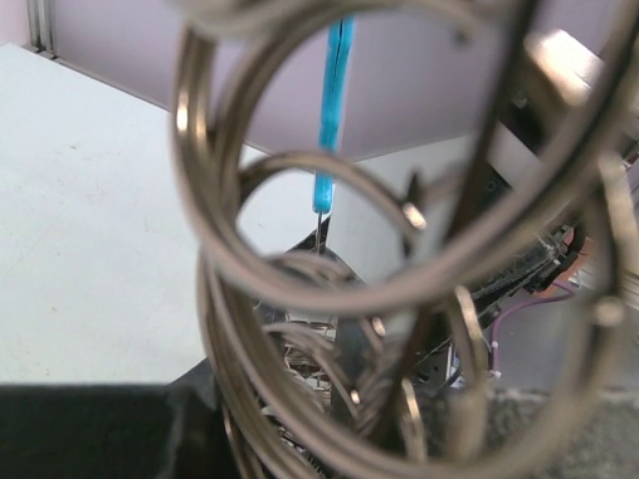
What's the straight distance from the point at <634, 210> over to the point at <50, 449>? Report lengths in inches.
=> Around 37.1 in.
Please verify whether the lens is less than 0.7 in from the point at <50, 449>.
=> Nope.
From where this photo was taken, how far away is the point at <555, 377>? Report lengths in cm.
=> Around 68.0 cm.
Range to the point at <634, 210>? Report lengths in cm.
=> Around 80.8 cm.
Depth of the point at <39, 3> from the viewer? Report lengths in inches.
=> Around 32.2 in.
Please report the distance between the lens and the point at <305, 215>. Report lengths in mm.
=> Around 751 mm.
